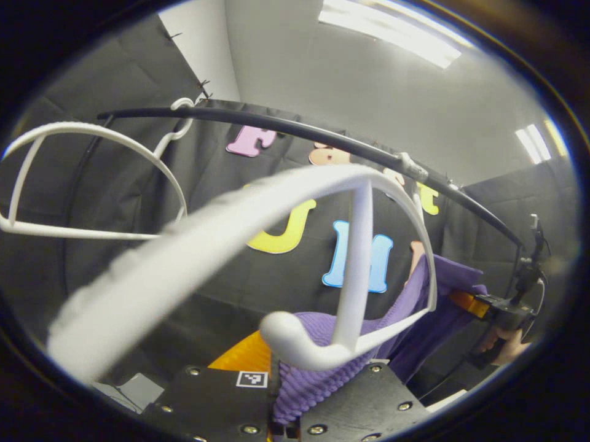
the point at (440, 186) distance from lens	22.8cm.
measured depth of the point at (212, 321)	64.6cm.
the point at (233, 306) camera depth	67.6cm.
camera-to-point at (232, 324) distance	65.5cm.
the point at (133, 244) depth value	69.2cm.
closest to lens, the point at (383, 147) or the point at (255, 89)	The point at (383, 147).
